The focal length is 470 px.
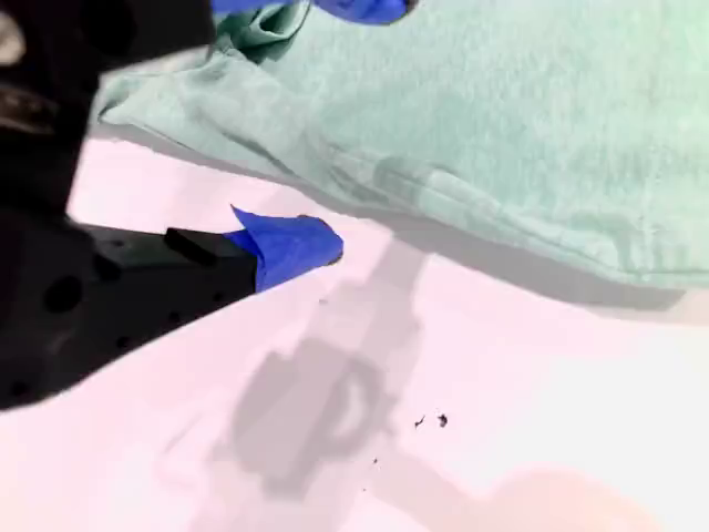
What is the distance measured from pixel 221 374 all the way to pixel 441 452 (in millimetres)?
82

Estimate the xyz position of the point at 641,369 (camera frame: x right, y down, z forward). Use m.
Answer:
(0.059, 0.028, 0.110)

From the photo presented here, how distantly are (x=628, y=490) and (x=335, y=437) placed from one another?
0.075m

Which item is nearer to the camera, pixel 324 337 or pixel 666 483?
pixel 666 483

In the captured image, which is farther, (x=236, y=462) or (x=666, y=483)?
(x=236, y=462)

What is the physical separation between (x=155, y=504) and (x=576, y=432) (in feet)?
0.451

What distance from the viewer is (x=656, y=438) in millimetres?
106

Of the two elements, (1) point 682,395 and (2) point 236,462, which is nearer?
(1) point 682,395

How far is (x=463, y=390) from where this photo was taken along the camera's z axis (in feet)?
0.418

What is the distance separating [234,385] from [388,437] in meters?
0.059

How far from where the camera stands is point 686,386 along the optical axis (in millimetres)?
105

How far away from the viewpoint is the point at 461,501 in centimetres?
12.1

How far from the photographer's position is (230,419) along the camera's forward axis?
15.9cm

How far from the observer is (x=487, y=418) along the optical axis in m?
0.123

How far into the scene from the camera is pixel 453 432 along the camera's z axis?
0.126 metres

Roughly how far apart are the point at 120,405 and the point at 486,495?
13.9cm

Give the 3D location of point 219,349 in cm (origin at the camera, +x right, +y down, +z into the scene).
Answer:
(-5.6, 3.6, 16.9)

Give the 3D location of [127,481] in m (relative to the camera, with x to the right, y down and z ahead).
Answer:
(-0.088, 0.087, 0.171)

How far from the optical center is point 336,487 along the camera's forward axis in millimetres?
137

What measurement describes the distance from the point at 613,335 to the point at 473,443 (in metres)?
0.046

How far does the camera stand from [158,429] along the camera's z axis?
0.562ft
